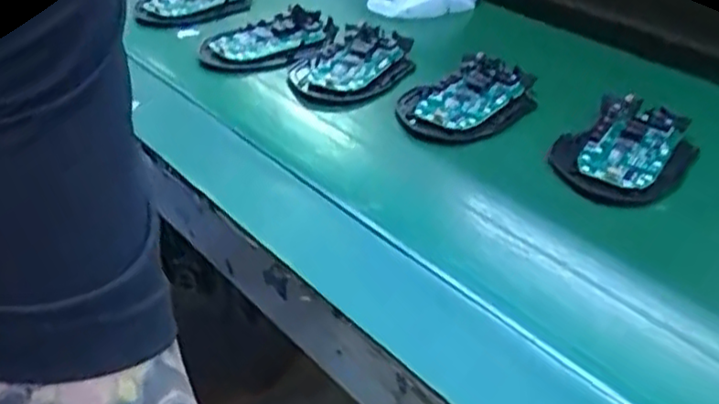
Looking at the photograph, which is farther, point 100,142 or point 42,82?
point 100,142

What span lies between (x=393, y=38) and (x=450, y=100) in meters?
0.093

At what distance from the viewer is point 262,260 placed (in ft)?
1.203

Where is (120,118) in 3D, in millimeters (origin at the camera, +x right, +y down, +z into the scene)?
(-84, -30, 252)

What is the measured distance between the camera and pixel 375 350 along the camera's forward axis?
317 millimetres

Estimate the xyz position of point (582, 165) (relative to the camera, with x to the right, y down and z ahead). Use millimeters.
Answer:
(133, -22, 426)

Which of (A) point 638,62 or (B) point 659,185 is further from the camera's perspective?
(A) point 638,62

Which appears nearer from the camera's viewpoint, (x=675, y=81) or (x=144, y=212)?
(x=144, y=212)

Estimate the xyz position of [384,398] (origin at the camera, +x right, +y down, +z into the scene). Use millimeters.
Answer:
(12, 90, 326)

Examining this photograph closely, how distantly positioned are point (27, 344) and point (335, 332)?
14.8 cm

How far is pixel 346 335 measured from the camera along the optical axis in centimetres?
33.0

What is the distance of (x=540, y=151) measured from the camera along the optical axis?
0.450 metres

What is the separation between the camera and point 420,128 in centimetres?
45.5

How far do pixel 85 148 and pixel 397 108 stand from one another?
0.276m

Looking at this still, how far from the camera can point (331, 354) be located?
350mm

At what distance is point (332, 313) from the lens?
0.332 metres

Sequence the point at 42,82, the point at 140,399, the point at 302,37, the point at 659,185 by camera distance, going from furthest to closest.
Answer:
the point at 302,37 → the point at 659,185 → the point at 140,399 → the point at 42,82

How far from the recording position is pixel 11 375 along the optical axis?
0.223 m

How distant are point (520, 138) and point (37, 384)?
0.335 meters

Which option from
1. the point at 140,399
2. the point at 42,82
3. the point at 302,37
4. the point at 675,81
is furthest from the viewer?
the point at 302,37

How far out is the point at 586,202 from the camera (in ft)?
1.332

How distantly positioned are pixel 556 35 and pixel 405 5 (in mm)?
132

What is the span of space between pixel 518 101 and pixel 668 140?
0.098 meters
